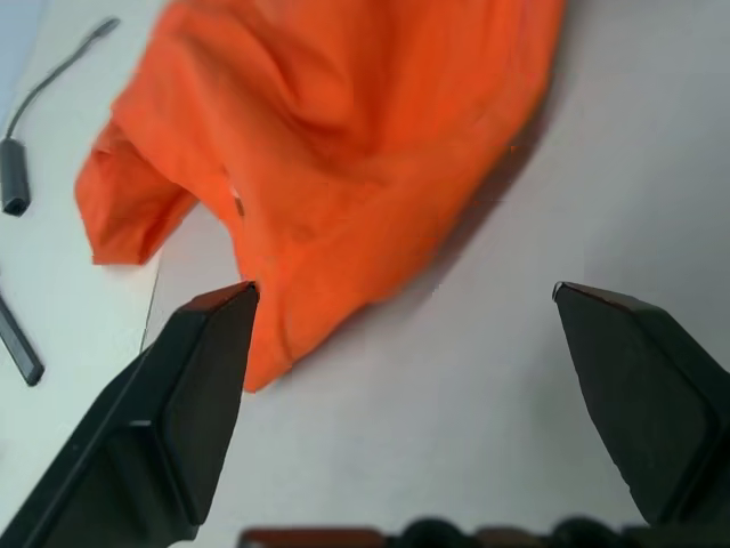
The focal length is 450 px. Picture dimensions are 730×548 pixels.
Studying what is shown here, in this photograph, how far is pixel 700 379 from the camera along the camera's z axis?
6.3 cm

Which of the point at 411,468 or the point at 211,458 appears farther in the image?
the point at 411,468

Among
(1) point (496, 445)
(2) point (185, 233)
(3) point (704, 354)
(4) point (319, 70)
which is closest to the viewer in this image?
(3) point (704, 354)

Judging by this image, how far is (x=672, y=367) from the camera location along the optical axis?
0.217ft

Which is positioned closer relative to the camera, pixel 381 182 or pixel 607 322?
pixel 607 322

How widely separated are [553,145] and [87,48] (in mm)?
515

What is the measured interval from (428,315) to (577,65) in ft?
0.382

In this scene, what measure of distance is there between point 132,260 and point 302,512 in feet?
0.680

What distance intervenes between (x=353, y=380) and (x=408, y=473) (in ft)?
0.137

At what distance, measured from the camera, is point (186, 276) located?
0.275 metres

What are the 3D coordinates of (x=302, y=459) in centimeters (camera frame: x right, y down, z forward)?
(-2.5, 7.6, 18.3)

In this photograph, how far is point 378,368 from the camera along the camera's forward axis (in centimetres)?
17.9

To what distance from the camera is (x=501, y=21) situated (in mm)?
183

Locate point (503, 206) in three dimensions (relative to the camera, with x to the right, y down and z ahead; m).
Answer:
(0.055, -0.026, 0.174)

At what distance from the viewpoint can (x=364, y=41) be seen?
0.200 metres

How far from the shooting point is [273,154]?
18.9 centimetres

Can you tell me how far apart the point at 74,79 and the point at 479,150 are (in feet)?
1.599

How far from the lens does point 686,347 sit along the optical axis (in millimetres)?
69

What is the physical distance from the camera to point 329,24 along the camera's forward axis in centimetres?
19.9

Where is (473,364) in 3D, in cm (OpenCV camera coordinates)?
(4.0, 3.3, 16.1)

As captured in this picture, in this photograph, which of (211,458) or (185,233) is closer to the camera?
(211,458)

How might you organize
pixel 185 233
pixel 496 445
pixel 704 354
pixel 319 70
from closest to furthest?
pixel 704 354, pixel 496 445, pixel 319 70, pixel 185 233

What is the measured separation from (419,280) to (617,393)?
106 millimetres
